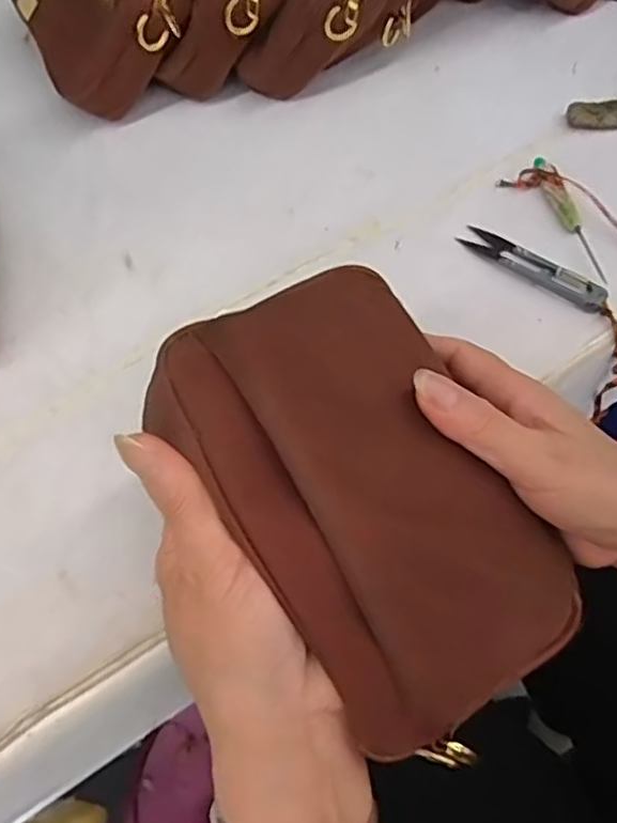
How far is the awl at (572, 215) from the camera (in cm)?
45.6
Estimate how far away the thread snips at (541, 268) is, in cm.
43.9
